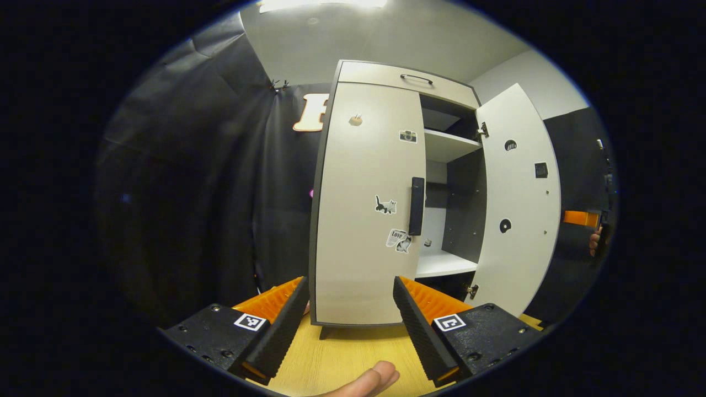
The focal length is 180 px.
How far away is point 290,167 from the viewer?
80.3 cm

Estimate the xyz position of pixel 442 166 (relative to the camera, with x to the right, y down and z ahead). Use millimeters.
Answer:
(396, -172, 700)

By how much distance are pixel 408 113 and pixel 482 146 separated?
278 millimetres

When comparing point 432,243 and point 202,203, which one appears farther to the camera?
point 432,243

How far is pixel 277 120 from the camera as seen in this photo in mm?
815

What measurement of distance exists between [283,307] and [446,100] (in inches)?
26.17

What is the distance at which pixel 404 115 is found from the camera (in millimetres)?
406

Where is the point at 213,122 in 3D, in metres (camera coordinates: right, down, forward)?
(-0.476, -0.305, 0.400)

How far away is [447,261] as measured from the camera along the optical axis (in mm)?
509

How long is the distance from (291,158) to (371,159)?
54.7cm

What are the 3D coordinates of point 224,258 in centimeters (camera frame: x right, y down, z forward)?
(-53.9, 27.6, 55.8)

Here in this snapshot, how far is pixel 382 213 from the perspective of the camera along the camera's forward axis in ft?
1.291

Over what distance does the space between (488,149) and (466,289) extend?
51.4 cm

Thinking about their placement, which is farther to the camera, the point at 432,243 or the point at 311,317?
the point at 432,243

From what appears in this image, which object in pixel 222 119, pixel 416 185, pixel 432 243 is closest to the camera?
pixel 416 185

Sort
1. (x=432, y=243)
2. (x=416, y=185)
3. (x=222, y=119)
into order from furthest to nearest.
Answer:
1. (x=432, y=243)
2. (x=222, y=119)
3. (x=416, y=185)

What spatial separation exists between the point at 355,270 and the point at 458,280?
0.414 metres

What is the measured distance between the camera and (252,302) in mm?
86

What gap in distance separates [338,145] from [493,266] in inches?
21.97

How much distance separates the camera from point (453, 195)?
64.6 cm

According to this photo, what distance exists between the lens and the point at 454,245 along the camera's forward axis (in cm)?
59.5

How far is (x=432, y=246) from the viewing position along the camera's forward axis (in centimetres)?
70.2

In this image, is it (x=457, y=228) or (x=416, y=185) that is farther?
(x=457, y=228)
